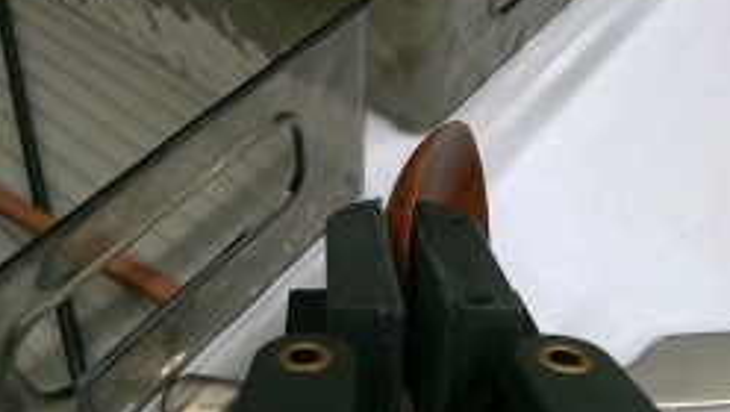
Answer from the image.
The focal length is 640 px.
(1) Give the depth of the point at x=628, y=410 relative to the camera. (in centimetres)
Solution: Roughly 6.4 centimetres.
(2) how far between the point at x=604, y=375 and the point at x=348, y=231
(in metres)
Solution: Roughly 0.043 metres.
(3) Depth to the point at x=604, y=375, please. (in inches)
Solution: Roughly 2.7 inches.
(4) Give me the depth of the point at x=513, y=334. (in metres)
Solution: Roughly 0.078 metres.
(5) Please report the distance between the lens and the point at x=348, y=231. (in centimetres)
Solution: Roughly 9.9 centimetres.
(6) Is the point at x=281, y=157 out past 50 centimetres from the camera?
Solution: No.
